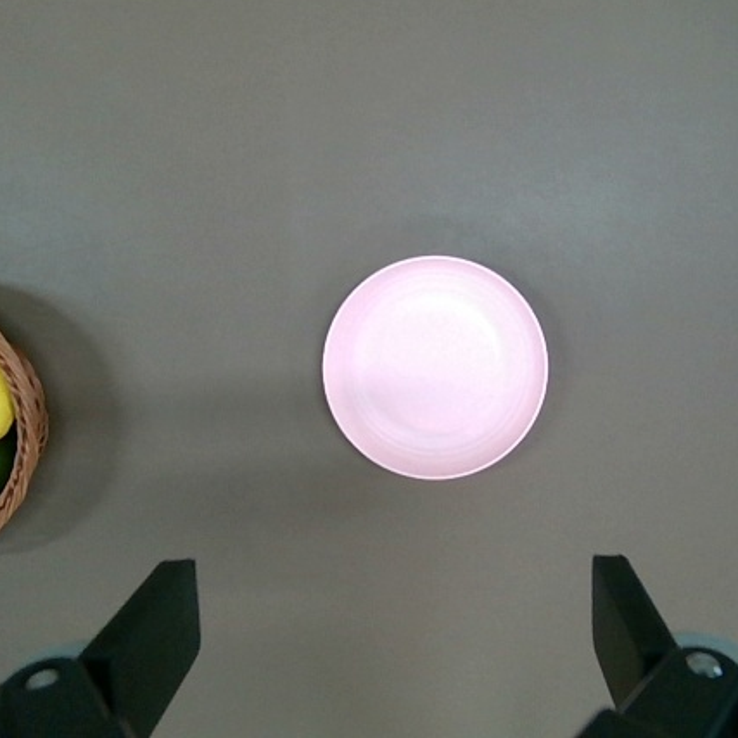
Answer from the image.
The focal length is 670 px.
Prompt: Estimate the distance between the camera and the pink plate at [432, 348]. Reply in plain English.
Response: Approximately 60.3 cm.

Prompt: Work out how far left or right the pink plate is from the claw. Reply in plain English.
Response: Looks like 0.9 cm right.

